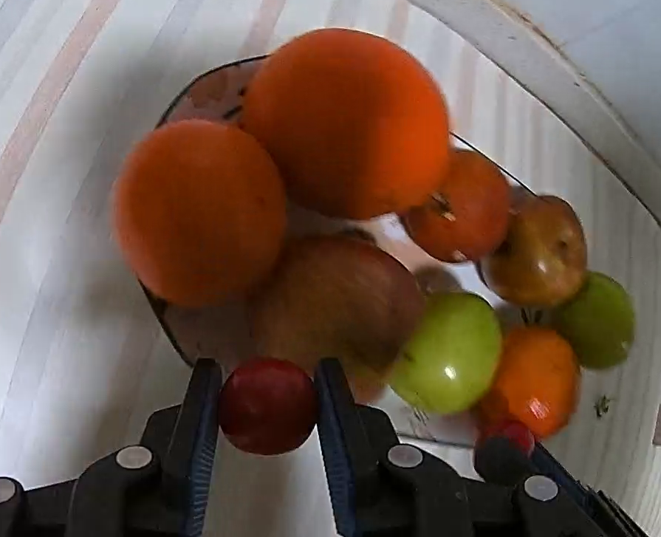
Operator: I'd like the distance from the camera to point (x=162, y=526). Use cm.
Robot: Looks like 6.1 centimeters.
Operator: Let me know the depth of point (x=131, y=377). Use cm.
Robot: Looks like 17.4 centimeters.
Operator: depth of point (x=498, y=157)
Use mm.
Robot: Estimated at 298 millimeters.
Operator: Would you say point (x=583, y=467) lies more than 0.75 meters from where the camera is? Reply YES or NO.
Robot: NO
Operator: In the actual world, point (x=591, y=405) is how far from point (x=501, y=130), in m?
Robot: approx 0.243 meters
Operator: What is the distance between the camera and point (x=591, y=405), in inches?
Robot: About 13.2 inches.
